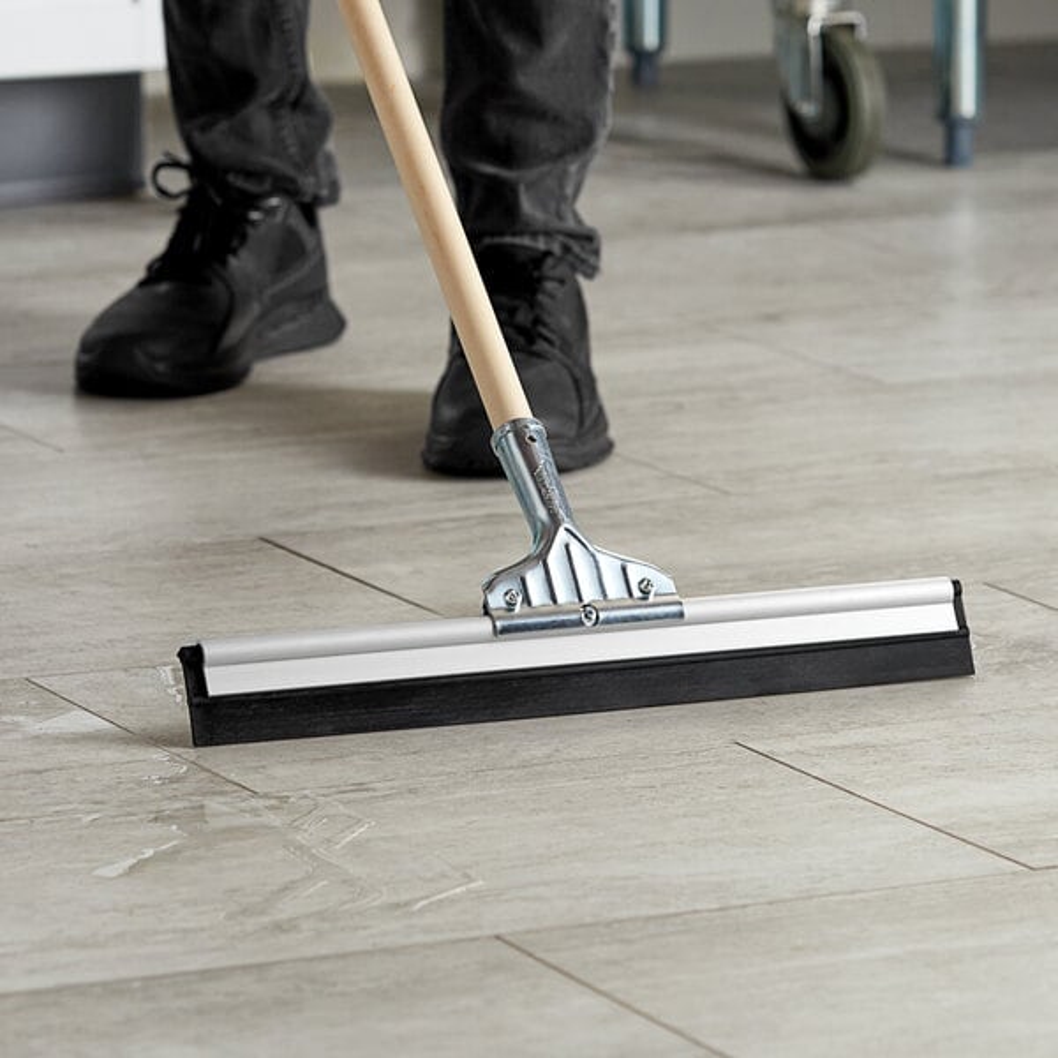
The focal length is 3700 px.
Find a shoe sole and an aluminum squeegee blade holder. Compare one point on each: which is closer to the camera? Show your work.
Shoe sole: at (247, 351), depth ≈ 289.2 cm
Aluminum squeegee blade holder: at (575, 662), depth ≈ 199.9 cm
Depths: 199.9 < 289.2
Closer to the camera: aluminum squeegee blade holder
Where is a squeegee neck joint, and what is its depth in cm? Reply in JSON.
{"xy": [565, 556], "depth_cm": 202.0}
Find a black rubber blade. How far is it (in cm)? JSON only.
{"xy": [561, 692], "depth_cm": 200.9}
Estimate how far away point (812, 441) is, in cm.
265.3
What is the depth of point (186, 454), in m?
2.652
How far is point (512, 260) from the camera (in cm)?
265.3
